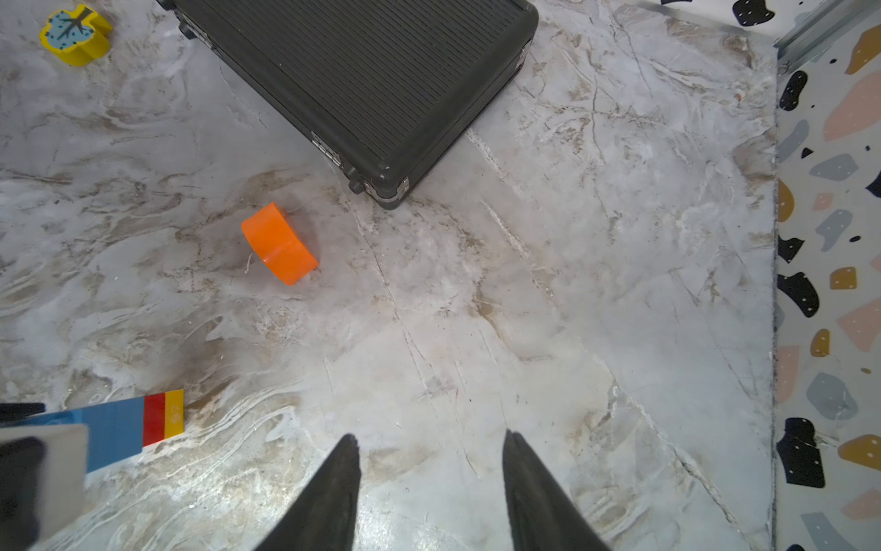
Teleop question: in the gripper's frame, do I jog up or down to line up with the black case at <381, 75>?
up

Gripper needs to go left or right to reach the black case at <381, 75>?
left

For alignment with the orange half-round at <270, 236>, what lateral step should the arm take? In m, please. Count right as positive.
-0.132

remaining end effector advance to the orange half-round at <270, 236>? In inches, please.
6.7

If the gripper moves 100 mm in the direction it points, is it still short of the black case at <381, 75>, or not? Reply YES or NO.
YES

